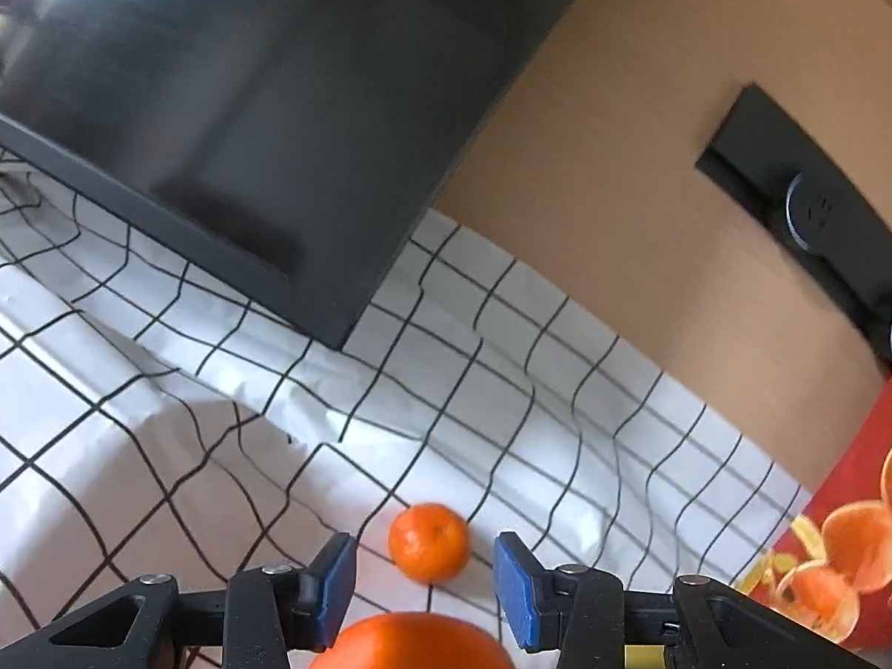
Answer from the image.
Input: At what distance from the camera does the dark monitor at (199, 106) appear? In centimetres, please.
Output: 22.3
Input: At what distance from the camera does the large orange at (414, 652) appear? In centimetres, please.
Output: 16.0
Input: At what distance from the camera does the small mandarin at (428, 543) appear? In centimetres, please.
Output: 28.5
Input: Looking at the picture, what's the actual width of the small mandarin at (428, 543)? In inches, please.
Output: 1.8
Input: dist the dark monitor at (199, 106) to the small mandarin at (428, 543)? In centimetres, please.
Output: 25.1
